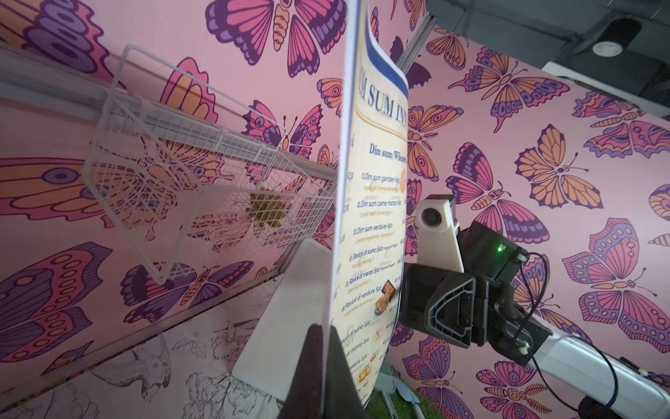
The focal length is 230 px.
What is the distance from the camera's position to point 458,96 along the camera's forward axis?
715 millimetres

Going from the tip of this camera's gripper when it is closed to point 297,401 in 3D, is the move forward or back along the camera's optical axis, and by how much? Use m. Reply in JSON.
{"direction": "back", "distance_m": 0.036}

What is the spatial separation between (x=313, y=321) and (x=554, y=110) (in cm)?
80.3

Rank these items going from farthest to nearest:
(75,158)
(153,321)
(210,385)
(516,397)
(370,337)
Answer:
(516,397), (153,321), (210,385), (75,158), (370,337)

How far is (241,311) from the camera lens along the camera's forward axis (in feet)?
2.078

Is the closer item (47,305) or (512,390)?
(47,305)

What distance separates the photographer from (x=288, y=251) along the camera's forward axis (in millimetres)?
889

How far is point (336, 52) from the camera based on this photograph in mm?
505

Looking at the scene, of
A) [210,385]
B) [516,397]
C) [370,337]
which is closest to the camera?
[370,337]

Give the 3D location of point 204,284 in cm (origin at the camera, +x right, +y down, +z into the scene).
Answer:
(-29.0, 17.8, 57.2)

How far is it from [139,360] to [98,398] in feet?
0.222

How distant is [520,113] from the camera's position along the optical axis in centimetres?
65.6

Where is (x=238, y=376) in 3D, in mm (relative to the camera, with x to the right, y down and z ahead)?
(-175, 331, 485)

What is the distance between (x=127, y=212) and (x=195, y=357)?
1.031 feet

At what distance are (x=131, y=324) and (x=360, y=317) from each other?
1.711 ft

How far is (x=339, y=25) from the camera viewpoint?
468mm

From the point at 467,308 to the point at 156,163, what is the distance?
41.1cm

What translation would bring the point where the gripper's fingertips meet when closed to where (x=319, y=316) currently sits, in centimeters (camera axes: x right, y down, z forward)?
(-0.9, 17.0, 40.4)

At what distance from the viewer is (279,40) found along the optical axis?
14.95 inches

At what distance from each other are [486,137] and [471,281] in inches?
24.10

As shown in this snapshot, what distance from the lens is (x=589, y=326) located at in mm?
592

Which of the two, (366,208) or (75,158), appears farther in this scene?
(75,158)

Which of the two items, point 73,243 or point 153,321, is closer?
point 73,243

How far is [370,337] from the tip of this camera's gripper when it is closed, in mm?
63

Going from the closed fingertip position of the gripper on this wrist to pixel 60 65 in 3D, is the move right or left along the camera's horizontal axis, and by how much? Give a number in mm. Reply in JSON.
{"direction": "left", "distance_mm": 214}

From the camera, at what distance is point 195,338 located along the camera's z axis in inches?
19.87

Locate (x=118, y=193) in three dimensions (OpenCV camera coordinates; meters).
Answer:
(-0.262, -0.014, 0.301)
